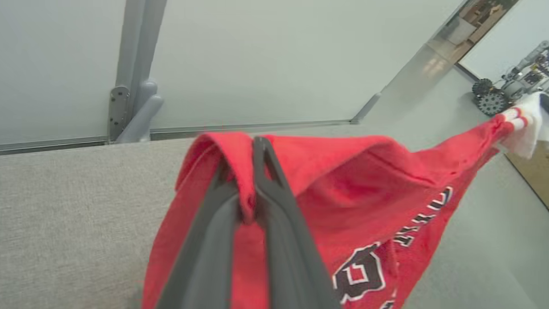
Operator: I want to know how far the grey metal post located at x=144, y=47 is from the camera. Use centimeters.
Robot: 51.1 cm
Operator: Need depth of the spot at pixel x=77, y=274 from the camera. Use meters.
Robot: 0.211 m
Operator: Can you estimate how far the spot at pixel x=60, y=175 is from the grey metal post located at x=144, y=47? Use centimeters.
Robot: 35.1 cm
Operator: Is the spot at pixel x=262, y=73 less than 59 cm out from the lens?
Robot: nope
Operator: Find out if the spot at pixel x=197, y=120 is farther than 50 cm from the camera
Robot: yep
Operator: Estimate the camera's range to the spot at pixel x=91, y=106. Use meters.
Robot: 0.541 m
